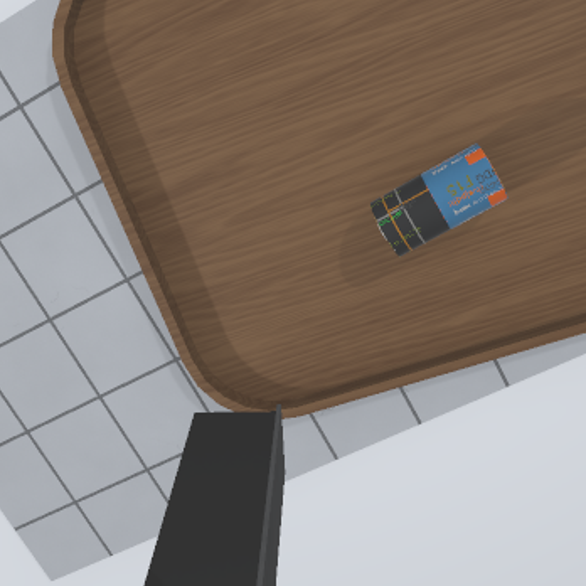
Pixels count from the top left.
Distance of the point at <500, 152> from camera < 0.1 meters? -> no
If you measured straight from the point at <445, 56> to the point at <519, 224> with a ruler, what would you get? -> around 0.079 meters
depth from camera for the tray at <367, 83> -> around 0.264 meters
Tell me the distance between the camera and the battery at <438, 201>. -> around 0.251 meters
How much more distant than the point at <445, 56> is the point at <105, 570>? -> around 0.114 meters
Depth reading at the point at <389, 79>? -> around 0.262 meters
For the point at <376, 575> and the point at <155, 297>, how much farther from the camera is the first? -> around 0.052 meters
